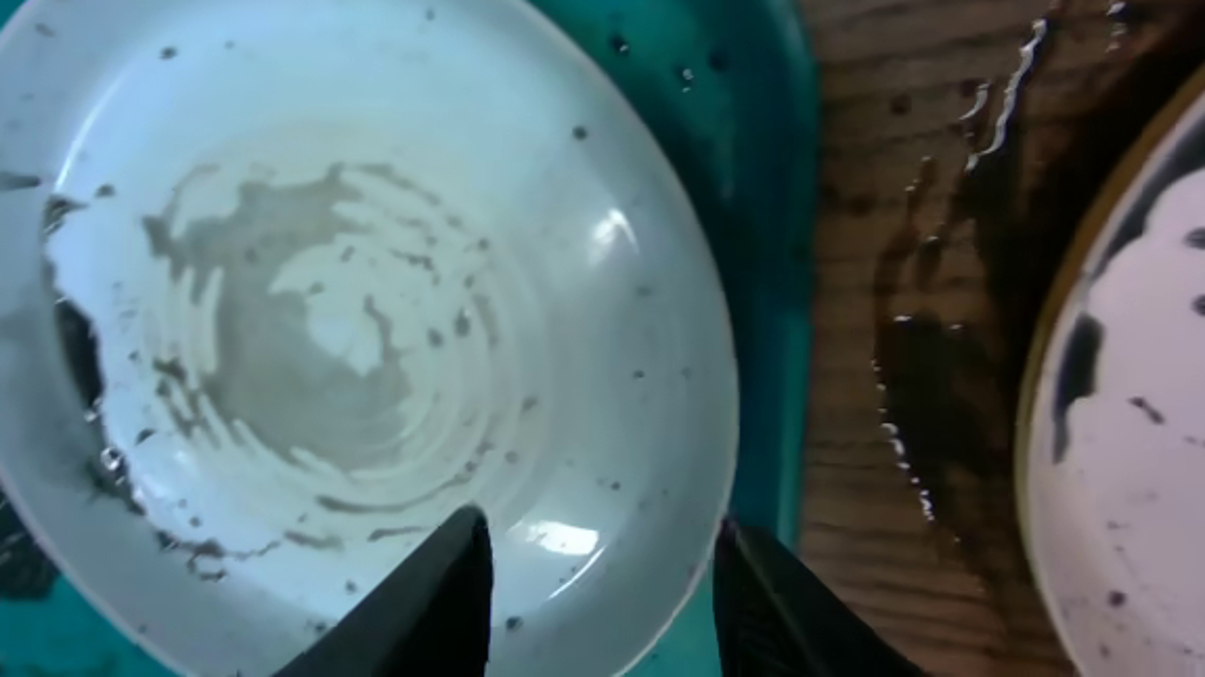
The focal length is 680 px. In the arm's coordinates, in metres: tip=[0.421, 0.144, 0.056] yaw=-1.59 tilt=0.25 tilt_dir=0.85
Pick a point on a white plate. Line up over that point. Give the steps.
White plate: at (380, 260)
Going straight down, the gripper lands at: (649, 390)
Error right in the picture: about -0.061 m
Error up in the picture: about 0.026 m
Picture right, in the arm's axes = (cos(yaw), sin(yaw)) = (cos(-1.59), sin(-1.59)) = (-0.019, -1.000)
Picture up, in the arm's axes = (-sin(yaw), cos(yaw)) = (1.000, -0.019)
Move = error right * picture right + error up * picture up = -0.061 * (-0.019, -1.000) + 0.026 * (1.000, -0.019) = (0.027, 0.061) m
Target = tip + move = (0.421, 0.144) + (0.027, 0.061) = (0.448, 0.205) m
Length of the move = sqrt(0.027^2 + 0.061^2) = 0.067 m
Lined up already (within 0.02 m)? 0.067 >= 0.02, so no
